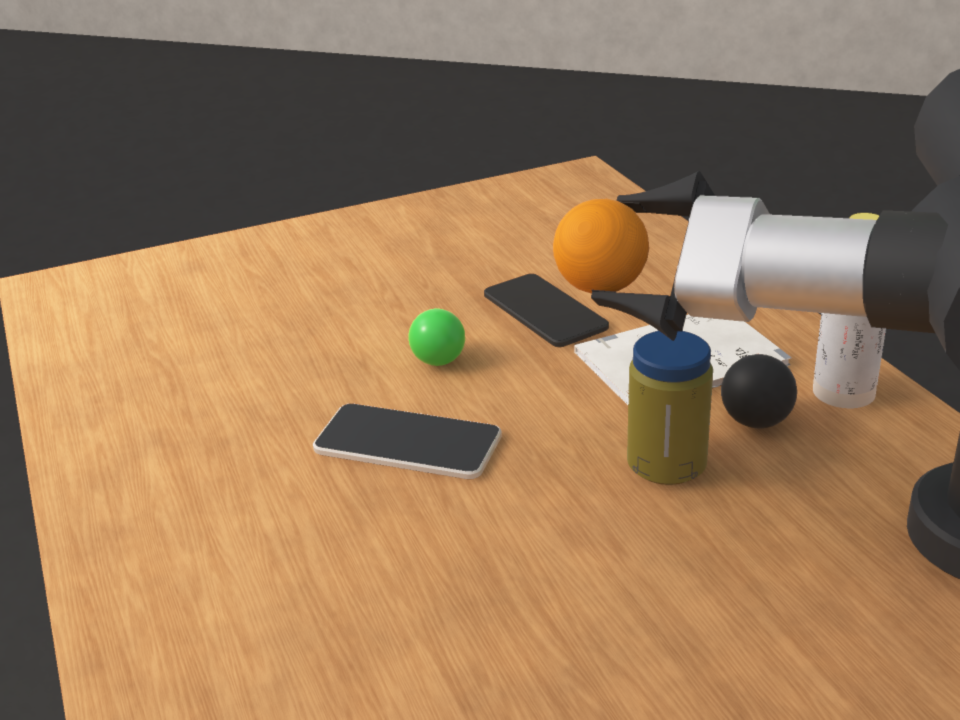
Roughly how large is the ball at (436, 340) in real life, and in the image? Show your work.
Physical span ~ 5.5 cm
Edges: (436, 309), (436, 365)
Span in pixels = 365 - 309 = 56 px
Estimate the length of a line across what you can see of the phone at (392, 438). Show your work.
Physical span ~ 16.0 cm
Edges: (324, 428), (492, 453)
Span in pixels = sqrt((492 - 324)**2 + (453 - 428)**2) = 170 px
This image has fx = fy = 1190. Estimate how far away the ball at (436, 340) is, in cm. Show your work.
Distance from the camera = focal length * physical span / span in pixels = 1190 * 5.5 / 56 = 116.9 cm
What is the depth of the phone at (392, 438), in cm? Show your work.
Distance from the camera = focal length * physical span / span in pixels = 1190 * 16.0 / 170 = 112.0 cm
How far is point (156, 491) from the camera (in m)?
1.034
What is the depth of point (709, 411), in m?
0.988
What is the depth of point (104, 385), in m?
1.188
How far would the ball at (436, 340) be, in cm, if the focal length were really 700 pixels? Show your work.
Distance from the camera = focal length * physical span / span in pixels = 700 * 5.5 / 56 = 68.8 cm
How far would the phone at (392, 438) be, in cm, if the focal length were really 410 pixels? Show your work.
Distance from the camera = focal length * physical span / span in pixels = 410 * 16.0 / 170 = 38.6 cm
